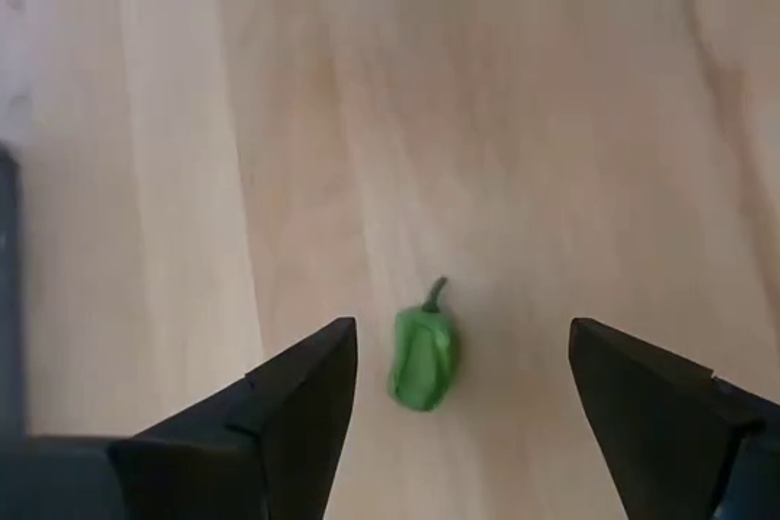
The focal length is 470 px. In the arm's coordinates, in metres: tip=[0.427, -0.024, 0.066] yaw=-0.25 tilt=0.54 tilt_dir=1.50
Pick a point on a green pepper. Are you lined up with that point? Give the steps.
Green pepper: at (425, 356)
Where the gripper would land: (473, 348)
Error right in the picture ≈ -0.016 m
Error up in the picture ≈ -0.002 m
Picture right, in the arm's axes = (cos(yaw), sin(yaw)) = (cos(-0.25), sin(-0.25)) = (0.969, -0.247)
Picture up, in the arm's axes = (-sin(yaw), cos(yaw)) = (0.247, 0.969)
Move = error right × picture right + error up × picture up = -0.016 × (0.969, -0.247) + (-0.002) × (0.247, 0.969) = (-0.016, 0.002) m
Target = tip + move = (0.427, -0.024) + (-0.016, 0.002) = (0.411, -0.022) m
Length of the move = √((-0.016)² + 0.002²) = 0.016 m
Lined up (within 0.02 m)? 0.016 < 0.02, so yes
